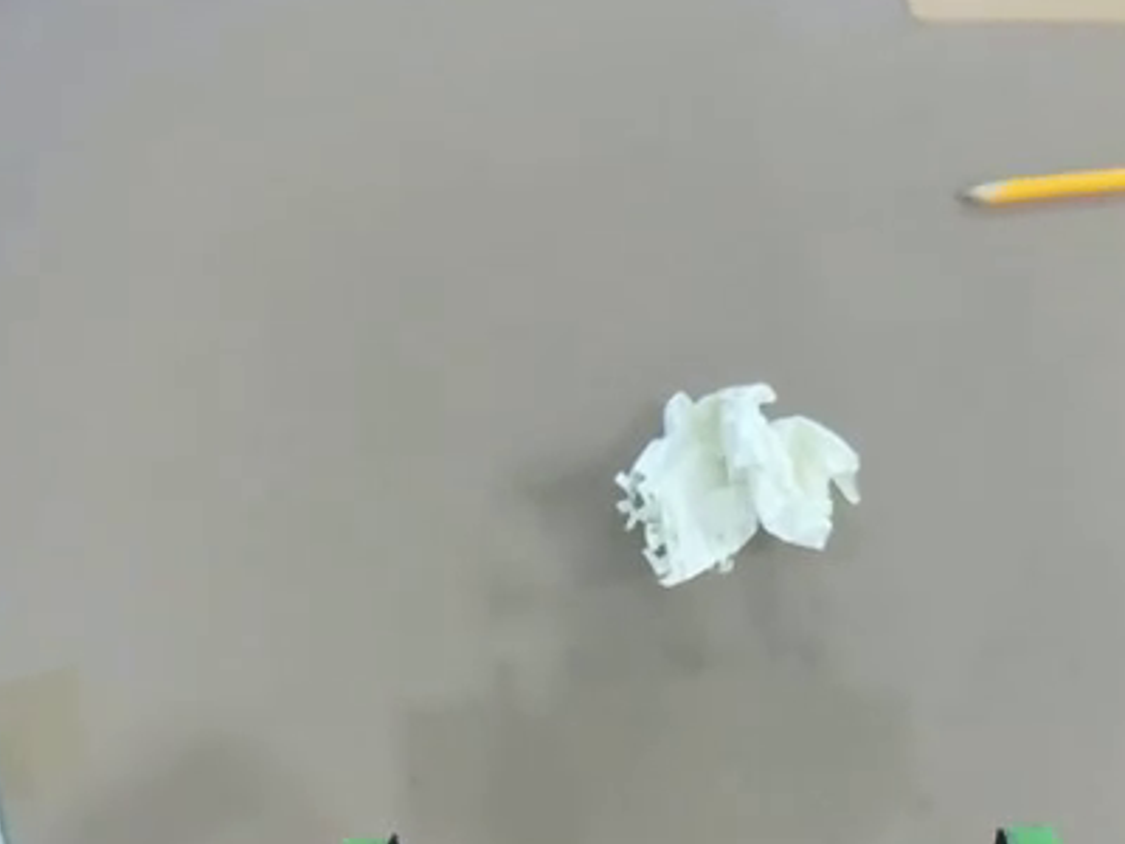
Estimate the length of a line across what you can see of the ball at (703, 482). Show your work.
True span ≈ 7.2 cm
Opposite edges: (621, 504), (850, 445)
Span in pixels = √((850 - 621)² + (504 - 445)²) = 236 px
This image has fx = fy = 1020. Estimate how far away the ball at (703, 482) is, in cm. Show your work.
Distance from the camera = focal length · true span / span in pixels = 1020 · 7.2 / 236 = 31.1 cm
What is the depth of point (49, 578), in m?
0.30
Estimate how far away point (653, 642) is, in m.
0.32
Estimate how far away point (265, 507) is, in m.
0.31
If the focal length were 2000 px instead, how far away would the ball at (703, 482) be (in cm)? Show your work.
Distance from the camera = focal length · true span / span in pixels = 2000 · 7.2 / 236 = 61.0 cm
